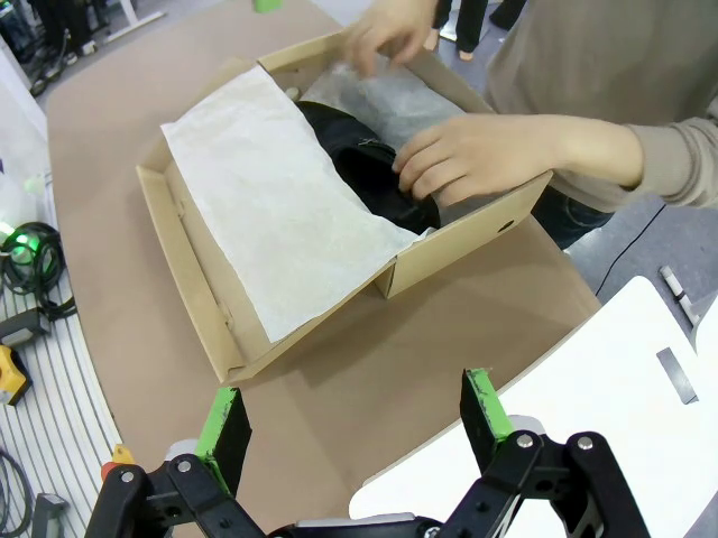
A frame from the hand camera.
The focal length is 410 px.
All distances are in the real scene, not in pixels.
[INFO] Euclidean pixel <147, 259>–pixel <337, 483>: 394 mm
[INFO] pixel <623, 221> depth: 1154 mm
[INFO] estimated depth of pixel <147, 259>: 533 mm
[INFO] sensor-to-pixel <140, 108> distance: 660 mm
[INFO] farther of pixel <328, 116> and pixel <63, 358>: pixel <63, 358>
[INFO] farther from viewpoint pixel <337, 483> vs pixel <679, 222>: pixel <679, 222>
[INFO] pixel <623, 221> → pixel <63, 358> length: 1565 mm
